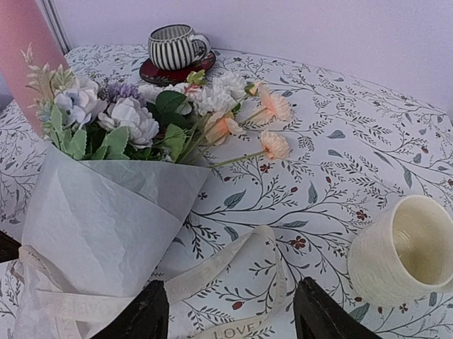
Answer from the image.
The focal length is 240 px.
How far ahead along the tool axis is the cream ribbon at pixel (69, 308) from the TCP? Along the gripper's pointing direction, the cream ribbon at pixel (69, 308) lies ahead of the fingertips by 2.7 cm.
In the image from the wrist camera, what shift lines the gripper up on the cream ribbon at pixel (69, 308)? The alignment correction needed for the cream ribbon at pixel (69, 308) in the gripper's own frame is 14.2 cm to the left and 9.3 cm down.
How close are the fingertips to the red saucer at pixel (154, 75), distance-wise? The distance separating the red saucer from the fingertips is 44.5 cm.
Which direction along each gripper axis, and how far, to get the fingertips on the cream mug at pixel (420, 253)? The fingertips will meet the cream mug at pixel (420, 253) after a gripper-frame move of 21.7 cm to the right, 8.6 cm down and 7.6 cm forward.
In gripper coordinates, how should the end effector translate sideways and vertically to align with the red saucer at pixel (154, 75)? The sideways and vertical offset from the gripper's axis to the red saucer at pixel (154, 75) is 14.5 cm to the left and 6.5 cm up.
